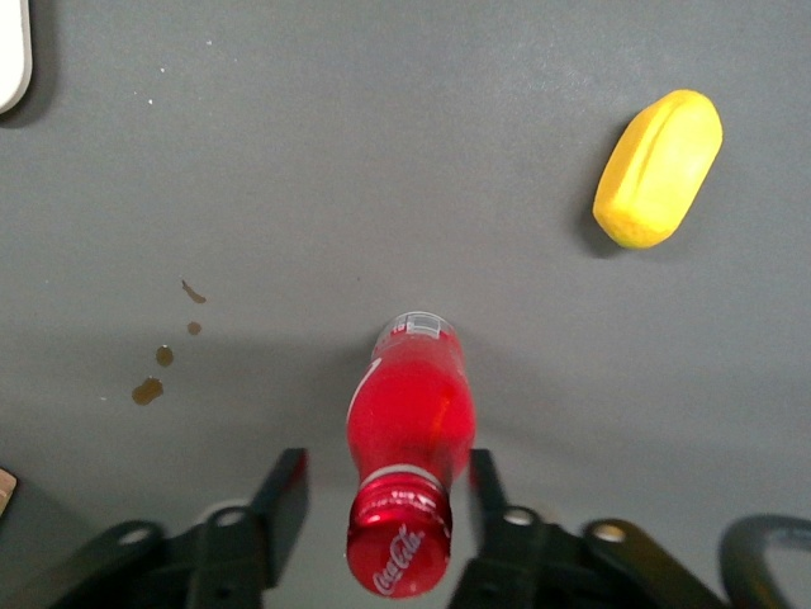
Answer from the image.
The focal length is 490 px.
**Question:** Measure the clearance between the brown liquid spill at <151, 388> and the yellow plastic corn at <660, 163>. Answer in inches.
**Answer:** About 11 inches

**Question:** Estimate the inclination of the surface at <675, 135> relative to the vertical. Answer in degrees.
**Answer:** About 73 deg

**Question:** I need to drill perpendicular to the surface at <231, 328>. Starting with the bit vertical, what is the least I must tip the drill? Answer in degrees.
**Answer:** About 0 deg

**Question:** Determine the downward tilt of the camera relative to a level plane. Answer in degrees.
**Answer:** About 80 deg

